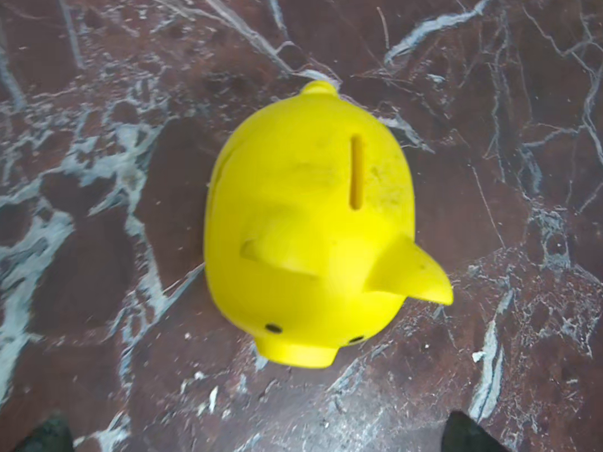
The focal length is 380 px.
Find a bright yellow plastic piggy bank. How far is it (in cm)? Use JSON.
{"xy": [314, 257], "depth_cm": 13.3}
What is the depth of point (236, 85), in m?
0.254
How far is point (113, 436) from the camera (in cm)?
19.7
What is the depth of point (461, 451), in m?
0.086
